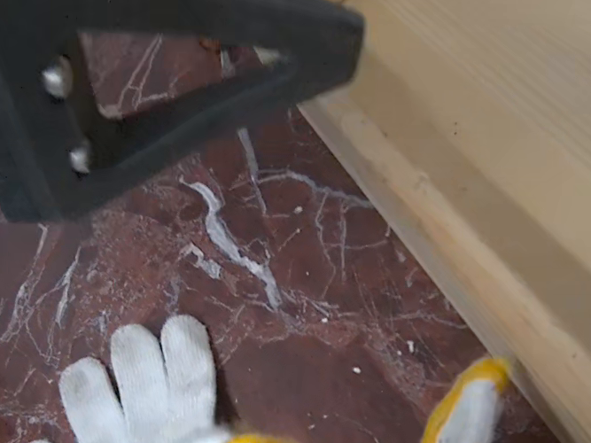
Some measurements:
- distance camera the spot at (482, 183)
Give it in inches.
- The z-distance from the camera to the spot at (482, 183) is 11.5 inches.
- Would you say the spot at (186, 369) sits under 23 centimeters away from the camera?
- no
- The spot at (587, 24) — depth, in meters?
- Along the camera's viewing axis, the spot at (587, 24) is 0.316 meters out.
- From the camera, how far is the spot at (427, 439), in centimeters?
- Relative to the camera, the spot at (427, 439) sits at a depth of 24.0 centimeters.
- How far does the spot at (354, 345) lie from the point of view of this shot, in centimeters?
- The depth of the spot at (354, 345) is 27.9 centimeters.
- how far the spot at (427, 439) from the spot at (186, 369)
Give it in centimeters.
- Straight-line distance, the spot at (427, 439) to the spot at (186, 369): 12.4 centimeters.
